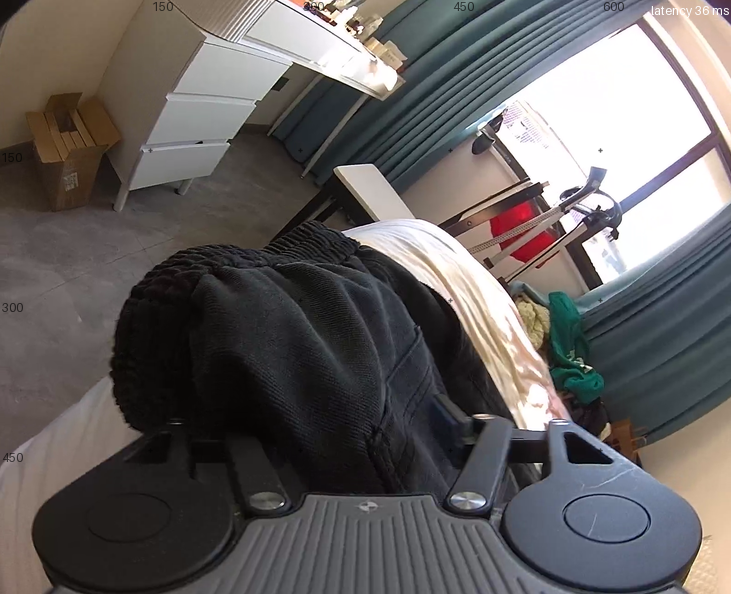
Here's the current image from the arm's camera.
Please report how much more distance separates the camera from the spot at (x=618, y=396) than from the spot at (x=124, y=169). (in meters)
0.88 m
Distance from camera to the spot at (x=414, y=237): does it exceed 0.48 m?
yes
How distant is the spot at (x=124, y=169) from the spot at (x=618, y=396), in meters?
2.67 m
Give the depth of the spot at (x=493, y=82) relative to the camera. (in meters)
1.38 m
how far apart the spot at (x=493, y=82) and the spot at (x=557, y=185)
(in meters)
0.70 m
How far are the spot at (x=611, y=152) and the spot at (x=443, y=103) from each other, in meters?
1.02 m
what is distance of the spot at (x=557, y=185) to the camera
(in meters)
1.68 m
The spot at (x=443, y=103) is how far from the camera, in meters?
1.52 m
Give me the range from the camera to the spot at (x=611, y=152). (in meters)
1.47 m
